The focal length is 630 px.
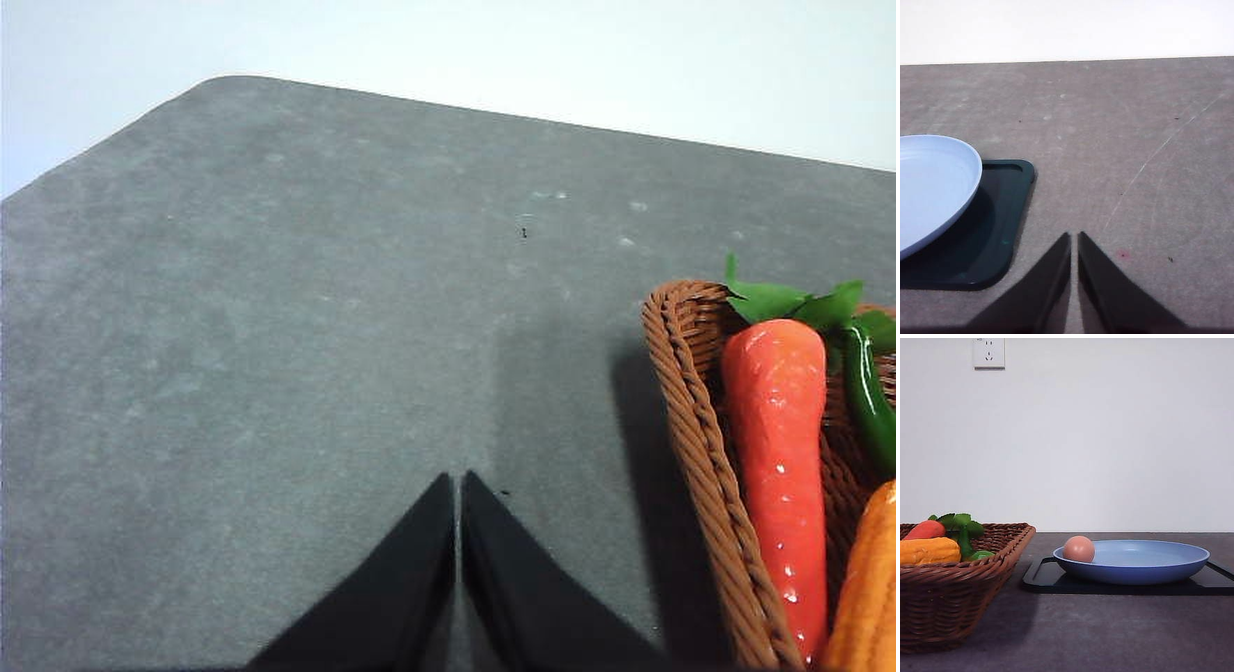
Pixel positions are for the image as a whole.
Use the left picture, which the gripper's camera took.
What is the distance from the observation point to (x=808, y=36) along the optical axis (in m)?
0.649

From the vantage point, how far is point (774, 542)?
8.85 inches

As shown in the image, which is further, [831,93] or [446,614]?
[831,93]

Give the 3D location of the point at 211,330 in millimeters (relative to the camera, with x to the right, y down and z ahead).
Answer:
(-136, -3, 341)

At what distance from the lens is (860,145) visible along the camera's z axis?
0.706 m

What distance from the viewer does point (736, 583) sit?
0.588 feet

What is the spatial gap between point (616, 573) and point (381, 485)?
3.97 inches

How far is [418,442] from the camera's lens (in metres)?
0.293

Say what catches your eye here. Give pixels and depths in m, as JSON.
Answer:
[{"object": "carrot", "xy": [780, 436], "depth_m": 0.246}]

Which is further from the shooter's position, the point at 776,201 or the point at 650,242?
the point at 776,201

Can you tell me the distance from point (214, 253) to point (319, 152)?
0.628 feet

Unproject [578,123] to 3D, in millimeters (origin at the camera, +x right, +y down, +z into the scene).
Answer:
(127, -240, 718)

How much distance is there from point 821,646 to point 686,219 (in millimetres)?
395

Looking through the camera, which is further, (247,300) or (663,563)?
(247,300)

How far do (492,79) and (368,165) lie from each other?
0.231 meters

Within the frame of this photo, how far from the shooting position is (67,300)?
34.5 cm

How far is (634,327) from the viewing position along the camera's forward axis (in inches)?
15.52

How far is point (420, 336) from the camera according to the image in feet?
1.183
